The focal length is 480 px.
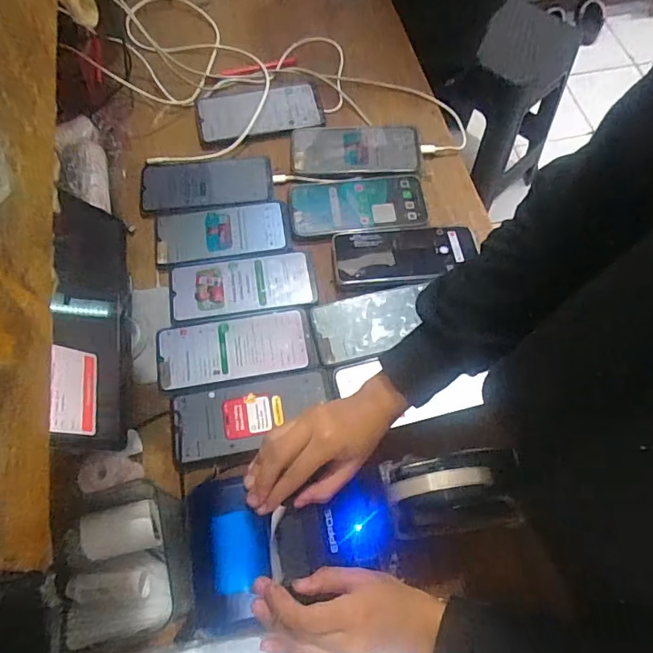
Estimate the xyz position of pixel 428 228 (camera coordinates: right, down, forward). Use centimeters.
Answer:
(12.5, -12.0, 59.0)

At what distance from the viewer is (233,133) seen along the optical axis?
0.652 m

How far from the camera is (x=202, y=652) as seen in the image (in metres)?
0.401

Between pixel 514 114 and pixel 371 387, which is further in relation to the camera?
pixel 514 114

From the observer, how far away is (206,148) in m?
0.653

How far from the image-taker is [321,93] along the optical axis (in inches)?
26.92

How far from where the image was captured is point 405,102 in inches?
27.37

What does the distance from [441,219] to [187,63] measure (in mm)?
437

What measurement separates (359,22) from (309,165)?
0.399 meters

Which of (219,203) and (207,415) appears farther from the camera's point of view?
(219,203)

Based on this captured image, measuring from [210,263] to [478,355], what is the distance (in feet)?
1.073

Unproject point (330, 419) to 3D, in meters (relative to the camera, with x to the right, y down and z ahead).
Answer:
(0.004, 0.077, 0.397)

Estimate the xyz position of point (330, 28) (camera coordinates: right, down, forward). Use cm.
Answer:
(0.6, -52.8, 85.3)

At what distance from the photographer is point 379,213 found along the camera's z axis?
1.967 ft

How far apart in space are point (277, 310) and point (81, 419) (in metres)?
0.227

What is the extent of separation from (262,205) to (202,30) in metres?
0.383

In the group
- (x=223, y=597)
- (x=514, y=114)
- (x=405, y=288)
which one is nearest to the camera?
(x=223, y=597)

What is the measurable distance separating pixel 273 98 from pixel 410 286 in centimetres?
34.2

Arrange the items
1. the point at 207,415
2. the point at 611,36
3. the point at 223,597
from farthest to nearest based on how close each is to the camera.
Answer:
the point at 611,36, the point at 207,415, the point at 223,597

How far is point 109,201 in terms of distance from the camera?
0.578m

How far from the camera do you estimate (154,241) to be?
58.6cm

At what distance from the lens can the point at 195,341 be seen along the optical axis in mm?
527

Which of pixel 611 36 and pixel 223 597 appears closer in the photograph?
pixel 223 597
